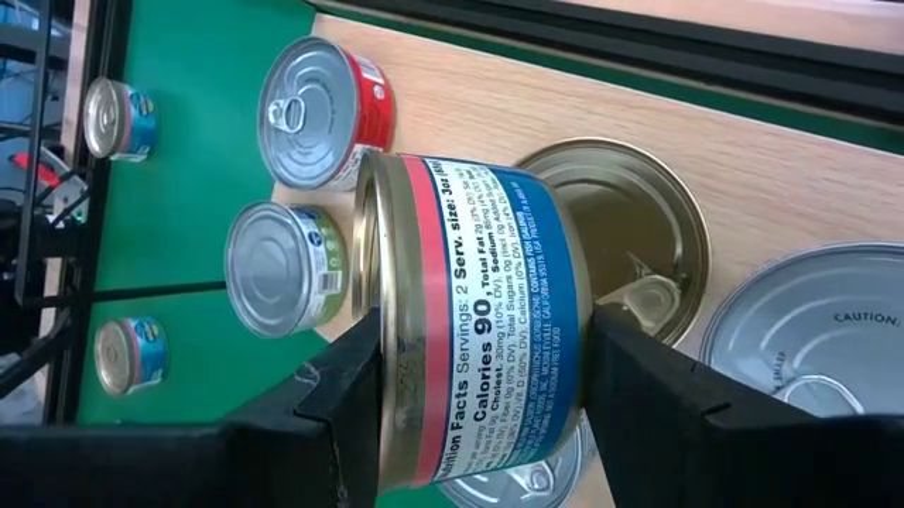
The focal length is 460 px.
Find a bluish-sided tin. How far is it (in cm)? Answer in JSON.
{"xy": [120, 107], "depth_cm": 48.0}
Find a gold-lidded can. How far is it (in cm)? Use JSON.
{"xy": [629, 199], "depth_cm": 17.9}
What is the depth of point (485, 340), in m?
0.09
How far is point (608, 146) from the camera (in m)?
0.19
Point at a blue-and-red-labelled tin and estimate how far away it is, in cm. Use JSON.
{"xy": [469, 267], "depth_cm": 9.0}
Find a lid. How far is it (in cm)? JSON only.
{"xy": [308, 93], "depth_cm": 26.0}
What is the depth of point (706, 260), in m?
0.16
